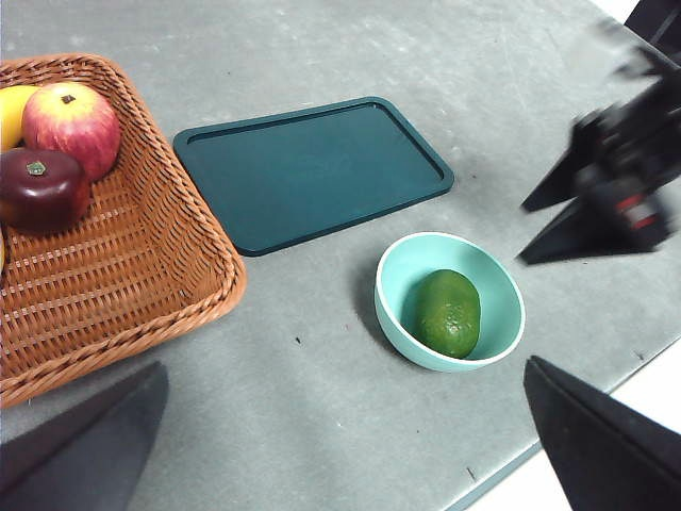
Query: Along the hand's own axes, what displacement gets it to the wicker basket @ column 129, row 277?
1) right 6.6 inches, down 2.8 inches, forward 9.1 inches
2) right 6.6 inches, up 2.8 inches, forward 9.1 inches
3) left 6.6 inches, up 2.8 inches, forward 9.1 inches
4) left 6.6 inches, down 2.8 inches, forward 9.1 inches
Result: 4) left 6.6 inches, down 2.8 inches, forward 9.1 inches
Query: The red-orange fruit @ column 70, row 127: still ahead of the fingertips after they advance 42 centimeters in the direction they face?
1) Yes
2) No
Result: 2) No
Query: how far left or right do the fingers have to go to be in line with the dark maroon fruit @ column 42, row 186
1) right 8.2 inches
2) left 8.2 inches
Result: 2) left 8.2 inches
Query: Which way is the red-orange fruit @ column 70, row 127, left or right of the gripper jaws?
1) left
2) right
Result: 1) left
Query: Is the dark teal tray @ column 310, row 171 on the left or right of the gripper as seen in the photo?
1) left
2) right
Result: 1) left
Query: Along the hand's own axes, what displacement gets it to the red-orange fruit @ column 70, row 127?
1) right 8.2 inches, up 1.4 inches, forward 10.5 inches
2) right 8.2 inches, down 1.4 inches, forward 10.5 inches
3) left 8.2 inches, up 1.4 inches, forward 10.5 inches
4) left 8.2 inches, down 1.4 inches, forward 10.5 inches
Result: 3) left 8.2 inches, up 1.4 inches, forward 10.5 inches
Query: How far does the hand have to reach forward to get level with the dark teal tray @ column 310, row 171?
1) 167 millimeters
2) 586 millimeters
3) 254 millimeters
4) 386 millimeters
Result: 4) 386 millimeters
